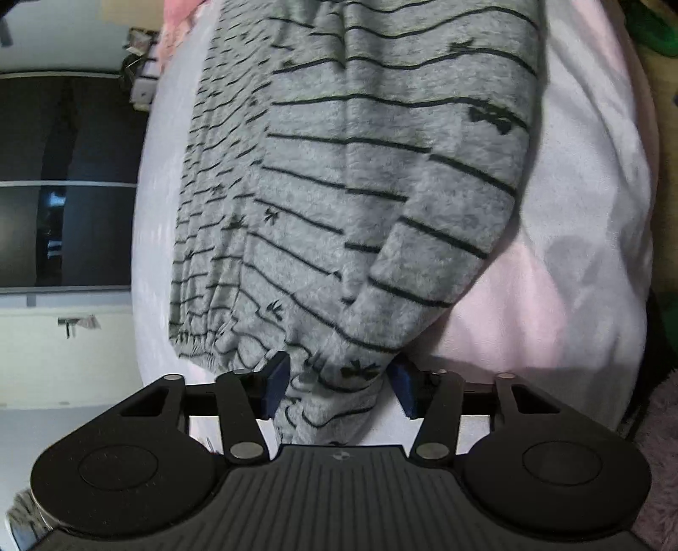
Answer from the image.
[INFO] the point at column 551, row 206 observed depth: 9.1 centimeters
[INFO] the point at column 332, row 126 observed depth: 15.5 centimeters
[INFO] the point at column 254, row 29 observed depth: 26.1 centimeters
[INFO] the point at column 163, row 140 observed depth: 67.5 centimeters
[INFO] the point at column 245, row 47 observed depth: 27.4 centimeters
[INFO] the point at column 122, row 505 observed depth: 3.6 centimeters
